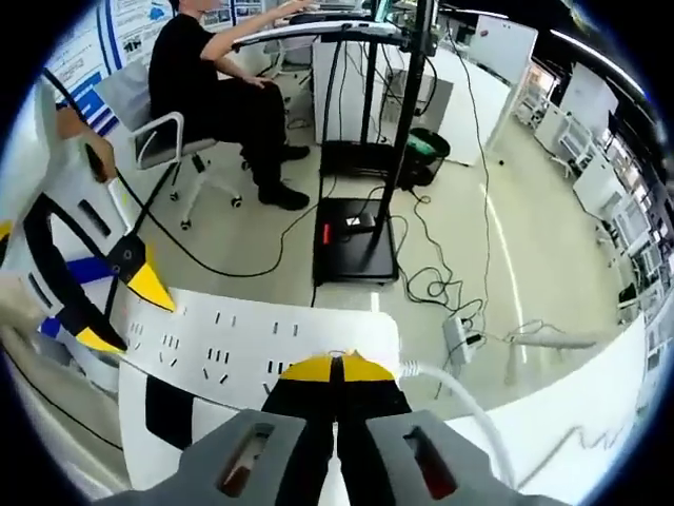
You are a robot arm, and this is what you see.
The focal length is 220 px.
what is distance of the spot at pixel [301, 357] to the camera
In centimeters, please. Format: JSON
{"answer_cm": 11.8}
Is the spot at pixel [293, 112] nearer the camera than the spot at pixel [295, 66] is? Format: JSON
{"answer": false}
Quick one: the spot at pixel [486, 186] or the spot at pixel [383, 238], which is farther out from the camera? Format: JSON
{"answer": "spot at pixel [486, 186]"}
